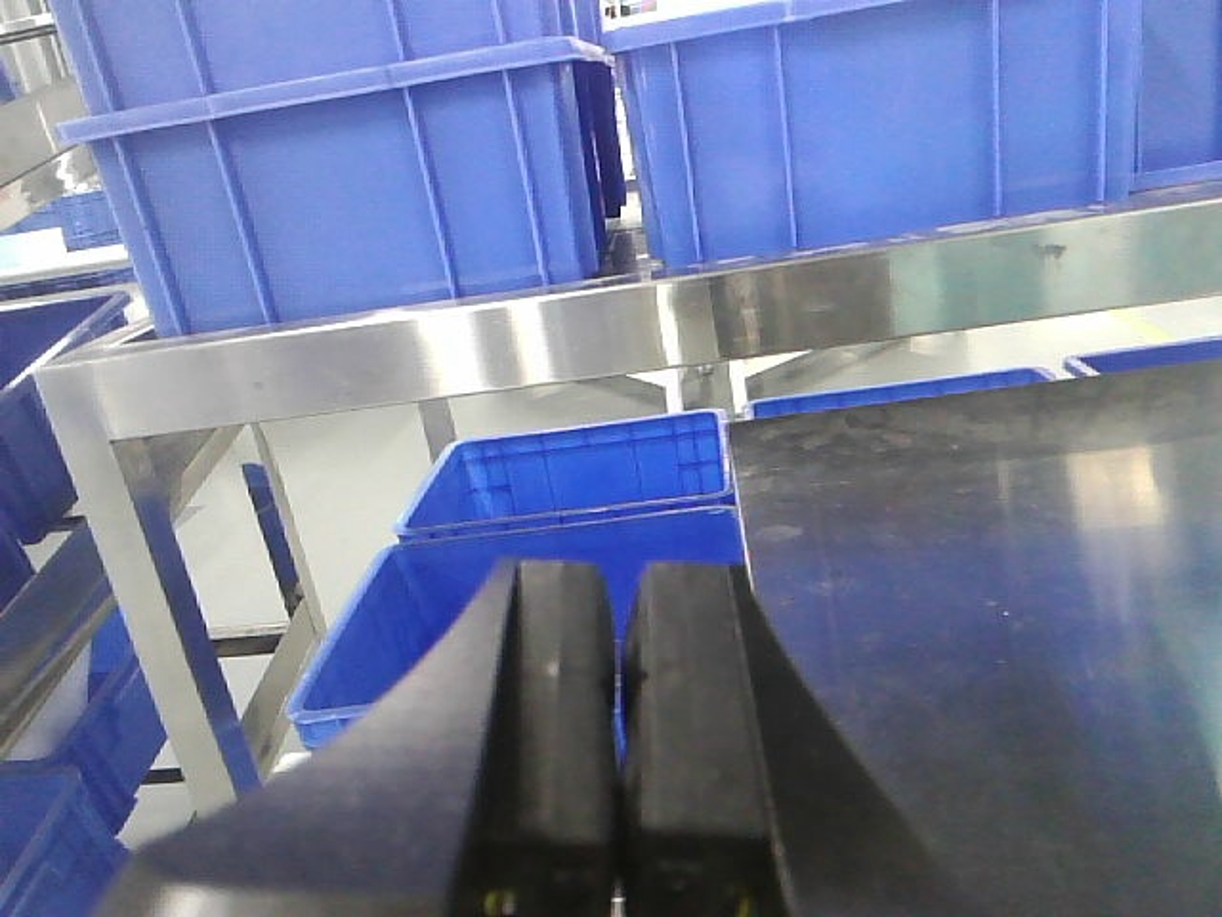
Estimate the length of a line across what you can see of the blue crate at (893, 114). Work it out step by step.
True span ≈ 32.3 cm
Opposite edges: (632, 144), (1135, 87)
Apparent span = √((1135 − 632)² + (144 − 87)²) = 506 px
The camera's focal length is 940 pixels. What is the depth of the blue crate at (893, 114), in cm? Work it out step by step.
Distance from the camera = focal length × true span / apparent span = 940 × 32.3 / 506 = 60.0 cm
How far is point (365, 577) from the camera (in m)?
1.022
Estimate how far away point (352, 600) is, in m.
0.981
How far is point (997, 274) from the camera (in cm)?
58.5
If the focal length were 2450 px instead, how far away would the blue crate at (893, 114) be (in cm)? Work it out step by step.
Distance from the camera = focal length × true span / apparent span = 2450 × 32.3 / 506 = 156.4 cm
